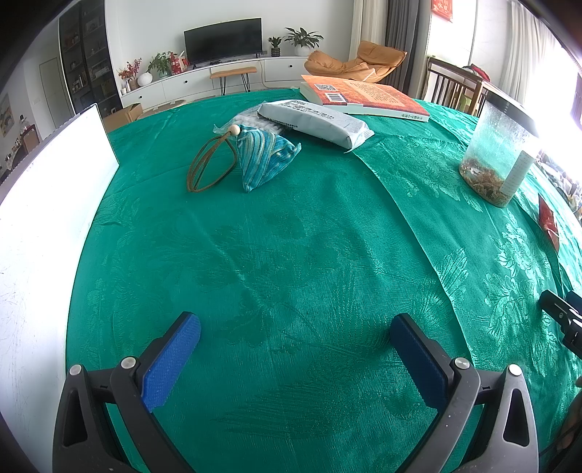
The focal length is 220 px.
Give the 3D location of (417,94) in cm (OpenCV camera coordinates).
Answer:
(131.7, -165.9, 169.3)

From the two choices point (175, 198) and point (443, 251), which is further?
point (175, 198)

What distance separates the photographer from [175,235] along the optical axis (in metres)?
0.15

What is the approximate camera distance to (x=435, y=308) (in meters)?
0.11

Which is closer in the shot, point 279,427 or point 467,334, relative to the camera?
point 279,427

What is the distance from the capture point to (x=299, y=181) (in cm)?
18.0

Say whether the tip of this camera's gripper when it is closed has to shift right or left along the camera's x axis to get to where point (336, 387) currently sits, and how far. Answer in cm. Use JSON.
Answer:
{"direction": "right", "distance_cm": 2.1}

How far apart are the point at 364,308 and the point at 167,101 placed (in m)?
2.91

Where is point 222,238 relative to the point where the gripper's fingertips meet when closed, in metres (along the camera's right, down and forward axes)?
(-0.047, -0.042, 0.014)

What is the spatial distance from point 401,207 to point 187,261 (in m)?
0.16

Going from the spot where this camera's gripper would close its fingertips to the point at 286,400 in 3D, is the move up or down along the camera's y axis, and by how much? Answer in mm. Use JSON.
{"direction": "down", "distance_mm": 36}

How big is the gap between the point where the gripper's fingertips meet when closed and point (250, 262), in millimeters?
38

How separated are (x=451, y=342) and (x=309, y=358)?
0.281 ft

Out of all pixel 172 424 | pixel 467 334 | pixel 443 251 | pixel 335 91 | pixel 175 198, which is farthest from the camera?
pixel 335 91

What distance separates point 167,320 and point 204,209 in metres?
0.09

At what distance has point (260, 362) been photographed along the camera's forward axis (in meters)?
0.10

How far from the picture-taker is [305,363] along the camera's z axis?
100 mm

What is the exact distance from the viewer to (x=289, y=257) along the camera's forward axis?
0.447 ft

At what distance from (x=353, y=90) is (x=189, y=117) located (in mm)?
279

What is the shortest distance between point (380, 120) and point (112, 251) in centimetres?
36.6

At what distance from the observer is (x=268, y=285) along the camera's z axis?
0.410ft

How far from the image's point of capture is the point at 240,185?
0.18 m

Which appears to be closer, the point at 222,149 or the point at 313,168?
the point at 313,168

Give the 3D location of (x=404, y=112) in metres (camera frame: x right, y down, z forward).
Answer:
(0.181, -0.226, 0.285)

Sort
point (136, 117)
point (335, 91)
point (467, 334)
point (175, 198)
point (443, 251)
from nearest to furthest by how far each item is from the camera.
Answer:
1. point (467, 334)
2. point (443, 251)
3. point (175, 198)
4. point (335, 91)
5. point (136, 117)

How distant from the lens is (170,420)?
7.6cm

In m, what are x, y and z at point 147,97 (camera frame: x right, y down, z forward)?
(-1.727, -1.791, 1.741)
